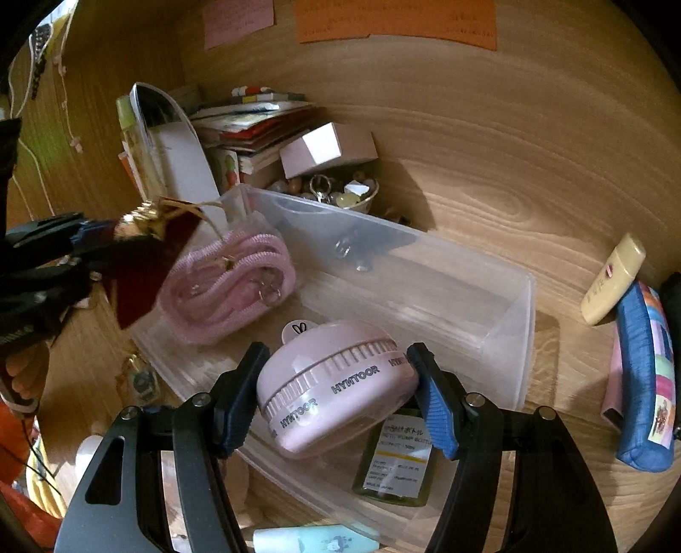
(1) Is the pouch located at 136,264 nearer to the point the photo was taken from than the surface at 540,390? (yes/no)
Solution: Yes.
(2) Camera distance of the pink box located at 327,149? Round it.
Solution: Roughly 21cm.
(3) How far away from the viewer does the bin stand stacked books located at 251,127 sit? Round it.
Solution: Roughly 19cm.
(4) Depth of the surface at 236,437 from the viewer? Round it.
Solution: Roughly 7cm.
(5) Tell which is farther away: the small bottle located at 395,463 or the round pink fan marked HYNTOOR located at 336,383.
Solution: The small bottle.
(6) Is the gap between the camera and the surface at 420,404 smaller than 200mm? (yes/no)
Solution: Yes.
